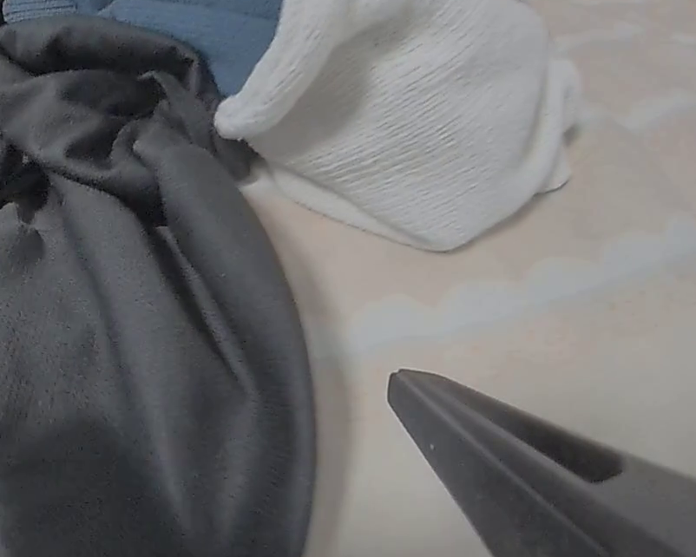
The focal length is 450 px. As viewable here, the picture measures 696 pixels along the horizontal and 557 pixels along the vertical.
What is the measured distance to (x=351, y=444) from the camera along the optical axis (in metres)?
0.12

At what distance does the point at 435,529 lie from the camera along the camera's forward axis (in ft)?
0.35

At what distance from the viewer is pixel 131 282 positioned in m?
0.12

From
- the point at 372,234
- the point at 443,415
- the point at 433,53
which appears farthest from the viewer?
the point at 372,234

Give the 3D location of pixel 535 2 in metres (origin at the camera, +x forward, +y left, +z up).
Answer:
(0.303, -0.153, 0.189)

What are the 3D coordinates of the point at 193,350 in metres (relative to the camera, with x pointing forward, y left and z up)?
(0.111, 0.037, -0.019)

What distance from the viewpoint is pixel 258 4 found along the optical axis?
0.425ft

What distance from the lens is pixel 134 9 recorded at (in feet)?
0.53

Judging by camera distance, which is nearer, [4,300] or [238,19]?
[4,300]

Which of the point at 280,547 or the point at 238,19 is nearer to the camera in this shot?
the point at 280,547

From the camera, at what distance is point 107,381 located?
0.11 metres

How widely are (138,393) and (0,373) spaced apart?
40mm

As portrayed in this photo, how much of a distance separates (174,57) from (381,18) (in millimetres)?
85

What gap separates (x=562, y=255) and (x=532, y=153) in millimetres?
35

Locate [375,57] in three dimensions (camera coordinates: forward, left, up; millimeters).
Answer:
(120, -11, 60)

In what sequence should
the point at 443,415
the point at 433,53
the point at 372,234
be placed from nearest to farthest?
the point at 443,415, the point at 433,53, the point at 372,234

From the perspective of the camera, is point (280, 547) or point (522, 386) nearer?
point (280, 547)

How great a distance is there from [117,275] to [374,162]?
8.6cm

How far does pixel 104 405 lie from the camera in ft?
0.34

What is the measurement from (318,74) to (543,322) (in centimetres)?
10.0

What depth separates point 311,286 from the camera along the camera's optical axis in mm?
151

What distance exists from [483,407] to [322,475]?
0.05 metres

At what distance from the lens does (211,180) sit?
4.98 inches
